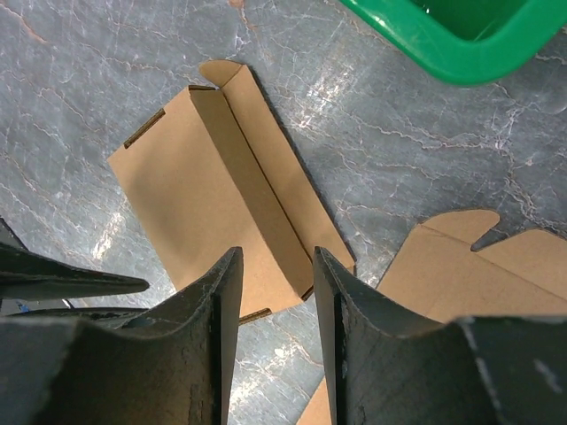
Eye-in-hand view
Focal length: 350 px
Increasing the gripper's distance from the paper box at pixel (213, 181) requires a lateral move to the right.
The translation of the paper box at pixel (213, 181) that puts it where the green plastic crate at pixel (515, 31) is, in camera coordinates, is 10.0 cm right, 3.2 cm up and 9.3 cm back.
